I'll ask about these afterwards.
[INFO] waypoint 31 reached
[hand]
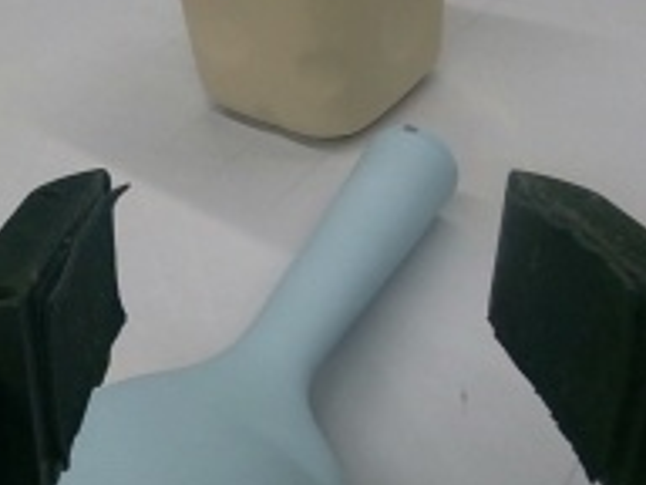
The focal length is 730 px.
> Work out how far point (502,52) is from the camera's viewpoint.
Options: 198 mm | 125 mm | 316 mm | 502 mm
316 mm
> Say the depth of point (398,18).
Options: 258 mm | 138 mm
258 mm
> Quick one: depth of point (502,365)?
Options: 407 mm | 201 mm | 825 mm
201 mm
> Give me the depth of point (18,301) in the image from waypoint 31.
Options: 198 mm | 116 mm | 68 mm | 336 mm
68 mm
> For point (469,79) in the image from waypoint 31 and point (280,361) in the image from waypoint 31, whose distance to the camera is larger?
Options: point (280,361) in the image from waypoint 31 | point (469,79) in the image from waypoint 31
point (469,79) in the image from waypoint 31
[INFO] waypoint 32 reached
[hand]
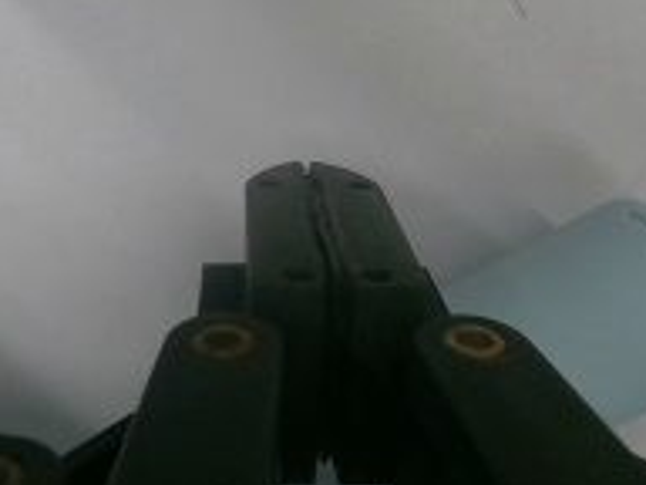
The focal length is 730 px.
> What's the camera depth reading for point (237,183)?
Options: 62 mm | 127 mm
127 mm
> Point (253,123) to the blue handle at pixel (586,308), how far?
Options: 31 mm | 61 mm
61 mm
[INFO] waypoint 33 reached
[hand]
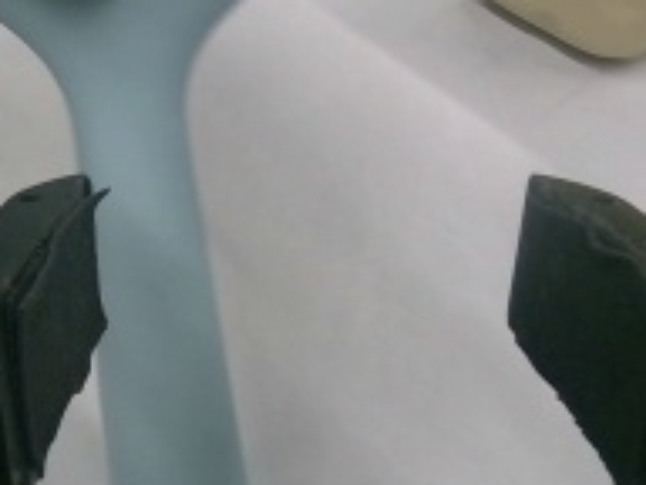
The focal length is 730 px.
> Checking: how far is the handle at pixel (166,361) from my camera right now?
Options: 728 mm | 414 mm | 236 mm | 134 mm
134 mm
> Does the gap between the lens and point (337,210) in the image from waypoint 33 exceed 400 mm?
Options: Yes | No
No
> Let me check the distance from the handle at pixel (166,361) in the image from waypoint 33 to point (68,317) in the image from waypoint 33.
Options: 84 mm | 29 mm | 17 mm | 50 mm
50 mm
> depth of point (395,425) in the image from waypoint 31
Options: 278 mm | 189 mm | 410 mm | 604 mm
189 mm
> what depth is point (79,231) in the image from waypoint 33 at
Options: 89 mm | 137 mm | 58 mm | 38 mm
89 mm
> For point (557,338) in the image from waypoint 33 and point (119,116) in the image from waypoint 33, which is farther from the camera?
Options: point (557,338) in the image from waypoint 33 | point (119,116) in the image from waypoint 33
point (119,116) in the image from waypoint 33
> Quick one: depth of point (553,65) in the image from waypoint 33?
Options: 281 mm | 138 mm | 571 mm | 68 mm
281 mm
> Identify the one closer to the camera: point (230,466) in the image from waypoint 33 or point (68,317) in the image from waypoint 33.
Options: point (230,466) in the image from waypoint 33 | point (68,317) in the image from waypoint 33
point (68,317) in the image from waypoint 33
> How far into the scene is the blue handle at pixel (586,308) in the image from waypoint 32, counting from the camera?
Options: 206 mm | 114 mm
114 mm
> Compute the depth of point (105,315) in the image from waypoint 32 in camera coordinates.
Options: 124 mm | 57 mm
124 mm
